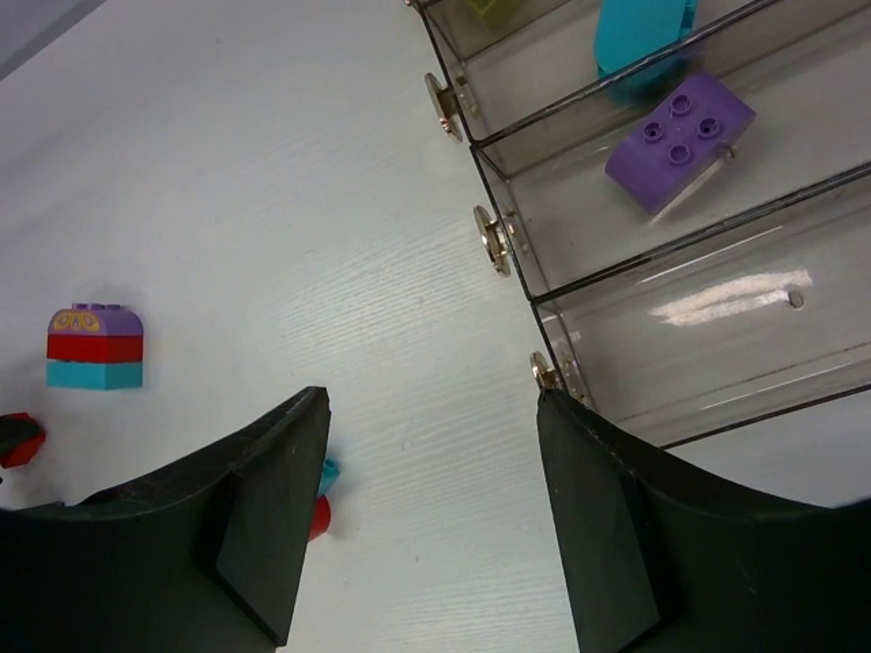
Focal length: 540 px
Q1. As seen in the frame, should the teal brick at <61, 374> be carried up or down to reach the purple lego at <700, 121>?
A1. Up.

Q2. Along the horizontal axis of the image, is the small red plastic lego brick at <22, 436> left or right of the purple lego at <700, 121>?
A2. Left.

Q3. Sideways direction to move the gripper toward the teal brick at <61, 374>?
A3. Left.

